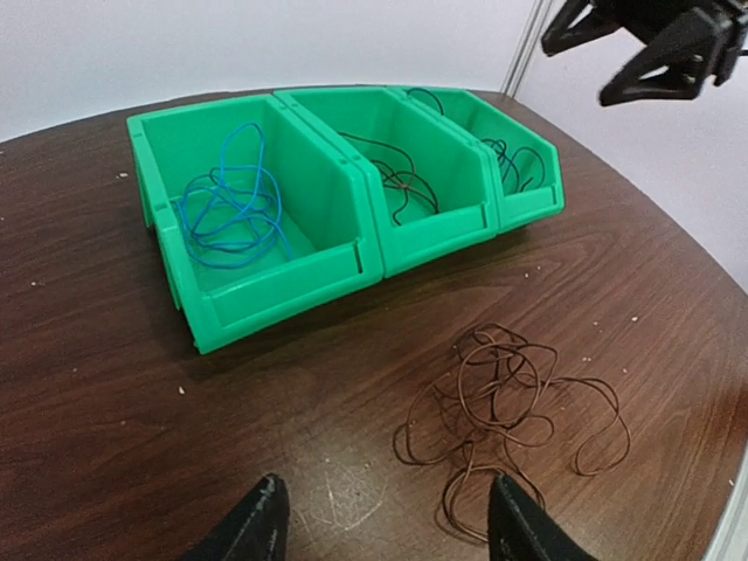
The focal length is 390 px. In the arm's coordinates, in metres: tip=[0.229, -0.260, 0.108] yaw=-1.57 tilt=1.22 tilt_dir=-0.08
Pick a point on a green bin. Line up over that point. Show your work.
Green bin: at (227, 304)
Spot straight below the gripper: (342, 543)
Error right in the image ≈ -0.072 m
Error up in the image ≈ 0.101 m
Image right, in the arm's axes = (cos(yaw), sin(yaw)) = (cos(-1.57), sin(-1.57)) = (0.001, -1.000)
Image up, in the arm's axes = (-sin(yaw), cos(yaw)) = (1.000, 0.001)
Move = error right * image right + error up * image up = -0.072 * (0.001, -1.000) + 0.101 * (1.000, 0.001) = (0.101, 0.072) m
New position = tip + move = (0.229, -0.260) + (0.101, 0.072) = (0.330, -0.188) m
Distance to move = sqrt(0.101^2 + 0.072^2) = 0.124 m
Lined up before moving (within 0.02 m)? 0.124 >= 0.02, so no
